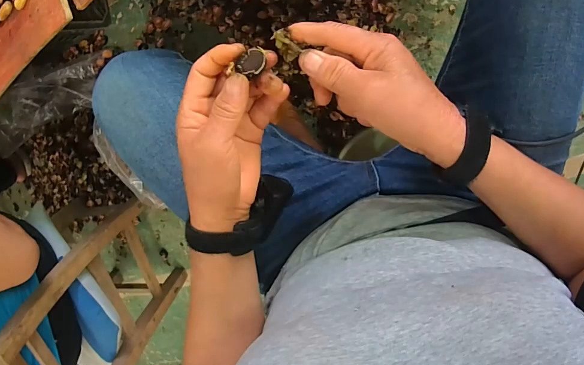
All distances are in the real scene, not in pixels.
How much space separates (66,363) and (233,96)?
665mm

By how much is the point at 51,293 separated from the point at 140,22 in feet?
1.995

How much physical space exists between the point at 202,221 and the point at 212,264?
46 mm

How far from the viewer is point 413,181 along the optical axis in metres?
0.358

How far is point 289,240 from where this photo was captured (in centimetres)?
41.5

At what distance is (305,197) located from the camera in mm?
410

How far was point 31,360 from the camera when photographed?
0.452 metres

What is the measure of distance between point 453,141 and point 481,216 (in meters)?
0.110

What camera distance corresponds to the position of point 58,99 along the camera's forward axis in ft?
2.415

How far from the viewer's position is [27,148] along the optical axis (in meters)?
0.933

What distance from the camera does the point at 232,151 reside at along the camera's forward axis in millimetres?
268

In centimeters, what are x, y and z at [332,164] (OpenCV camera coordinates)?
(4.7, -2.1, 43.5)

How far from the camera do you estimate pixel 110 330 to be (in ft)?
1.903

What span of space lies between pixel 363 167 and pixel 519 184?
0.197 m

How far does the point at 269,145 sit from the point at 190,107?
165mm

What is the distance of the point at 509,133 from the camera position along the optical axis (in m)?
0.295

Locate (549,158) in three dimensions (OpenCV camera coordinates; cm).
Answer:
(25.0, -2.4, 29.6)

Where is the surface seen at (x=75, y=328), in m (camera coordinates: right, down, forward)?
(-0.455, 0.302, 0.629)
